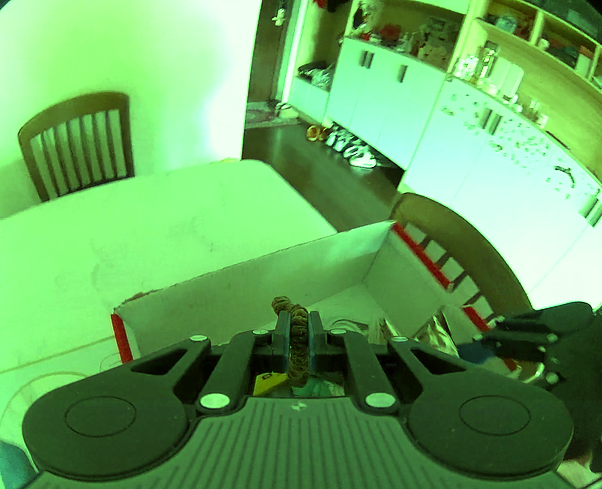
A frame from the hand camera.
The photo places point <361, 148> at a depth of two hundred thirteen centimetres.
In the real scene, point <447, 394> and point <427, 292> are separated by twenty-three centimetres, point to point.
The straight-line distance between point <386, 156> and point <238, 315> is two hundred ten centimetres.
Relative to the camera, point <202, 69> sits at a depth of eighty-eight centimetres.
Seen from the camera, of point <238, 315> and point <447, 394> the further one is point <238, 315>.
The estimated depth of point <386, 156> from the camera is two hundred four centimetres.
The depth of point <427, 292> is twenty-six centimetres.
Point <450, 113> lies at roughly one hundred forty-two centimetres from the camera.
